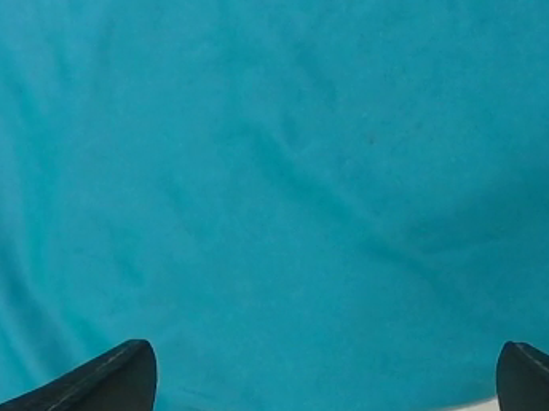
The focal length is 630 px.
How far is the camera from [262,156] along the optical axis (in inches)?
12.87

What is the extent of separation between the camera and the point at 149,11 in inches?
15.37

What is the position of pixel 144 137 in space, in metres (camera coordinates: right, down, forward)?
(-0.073, -0.038, 0.369)

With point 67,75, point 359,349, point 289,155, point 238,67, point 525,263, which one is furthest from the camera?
point 67,75

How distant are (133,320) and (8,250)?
112mm

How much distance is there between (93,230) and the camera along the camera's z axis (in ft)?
1.22

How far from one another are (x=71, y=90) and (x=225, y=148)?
0.421 ft

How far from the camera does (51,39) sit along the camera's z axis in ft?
1.41

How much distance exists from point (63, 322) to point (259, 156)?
15.0 centimetres

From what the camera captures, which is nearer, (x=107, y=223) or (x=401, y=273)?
(x=401, y=273)

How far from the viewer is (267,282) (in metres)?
0.31

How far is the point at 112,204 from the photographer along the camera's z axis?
0.37 metres

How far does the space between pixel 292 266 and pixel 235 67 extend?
0.384 feet

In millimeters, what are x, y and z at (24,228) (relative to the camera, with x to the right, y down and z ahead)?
(-153, 15, 399)

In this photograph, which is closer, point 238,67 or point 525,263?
point 525,263

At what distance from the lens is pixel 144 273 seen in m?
0.34

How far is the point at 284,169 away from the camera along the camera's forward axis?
1.045 ft

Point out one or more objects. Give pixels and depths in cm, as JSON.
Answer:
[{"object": "shirt", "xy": [329, 144], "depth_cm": 31.0}]
